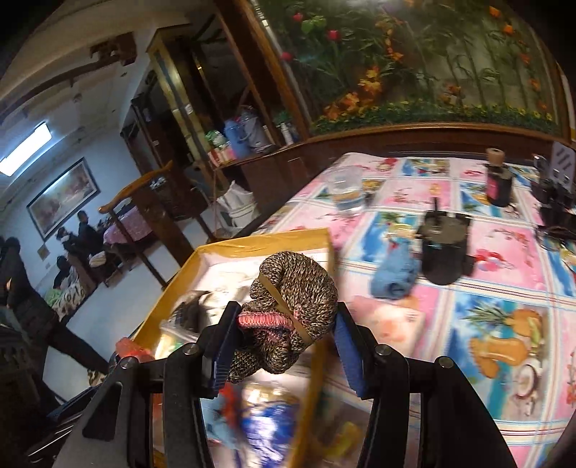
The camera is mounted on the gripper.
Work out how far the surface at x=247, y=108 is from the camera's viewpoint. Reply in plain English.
Its depth is about 161.5 cm.

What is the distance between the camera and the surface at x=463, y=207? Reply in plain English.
I'd say 27.5 cm.

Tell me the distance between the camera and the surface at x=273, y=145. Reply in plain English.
Roughly 156.9 cm from the viewpoint.

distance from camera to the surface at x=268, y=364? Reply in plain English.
That's 10.2 cm.

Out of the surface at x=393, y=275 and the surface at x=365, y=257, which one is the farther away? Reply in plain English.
I think the surface at x=365, y=257.

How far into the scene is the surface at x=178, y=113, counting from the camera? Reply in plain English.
188.2 cm, roughly.

